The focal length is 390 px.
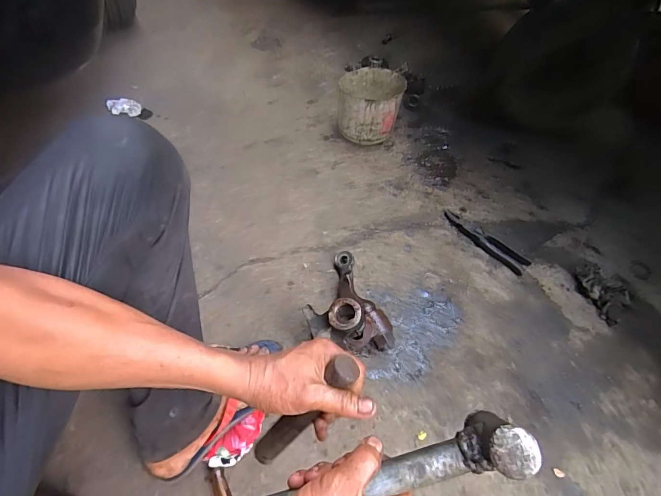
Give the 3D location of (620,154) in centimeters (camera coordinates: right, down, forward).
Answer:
(75.3, -24.4, 101.3)

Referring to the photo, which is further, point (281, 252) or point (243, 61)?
point (243, 61)

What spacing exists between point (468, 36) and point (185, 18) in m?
0.974

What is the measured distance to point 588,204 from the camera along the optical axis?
97.5 centimetres

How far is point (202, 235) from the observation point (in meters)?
0.845

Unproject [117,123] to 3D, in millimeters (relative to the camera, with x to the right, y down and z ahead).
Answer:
(-217, -126, 389)

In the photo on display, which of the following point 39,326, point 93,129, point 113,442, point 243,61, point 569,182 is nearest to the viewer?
point 39,326

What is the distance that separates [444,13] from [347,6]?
1.149ft

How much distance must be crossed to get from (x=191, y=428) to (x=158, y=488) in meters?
0.150

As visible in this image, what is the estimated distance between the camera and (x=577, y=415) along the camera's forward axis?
2.336 ft

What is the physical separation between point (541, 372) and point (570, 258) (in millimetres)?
312

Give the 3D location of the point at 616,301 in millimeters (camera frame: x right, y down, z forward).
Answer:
(603, 113, 827)

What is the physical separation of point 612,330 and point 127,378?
2.936ft

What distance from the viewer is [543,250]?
91.5cm

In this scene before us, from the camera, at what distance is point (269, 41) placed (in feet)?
4.106

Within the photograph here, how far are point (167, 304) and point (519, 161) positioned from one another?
3.195ft

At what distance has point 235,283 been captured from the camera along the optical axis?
79.5cm

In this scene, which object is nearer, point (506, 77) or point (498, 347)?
point (498, 347)

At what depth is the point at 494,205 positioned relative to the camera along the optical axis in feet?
3.201

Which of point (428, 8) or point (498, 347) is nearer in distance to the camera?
point (498, 347)

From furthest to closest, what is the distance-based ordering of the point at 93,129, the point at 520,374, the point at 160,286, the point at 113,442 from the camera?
1. the point at 520,374
2. the point at 113,442
3. the point at 160,286
4. the point at 93,129

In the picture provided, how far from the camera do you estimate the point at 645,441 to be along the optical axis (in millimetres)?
702

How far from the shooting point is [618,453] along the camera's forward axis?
2.239ft
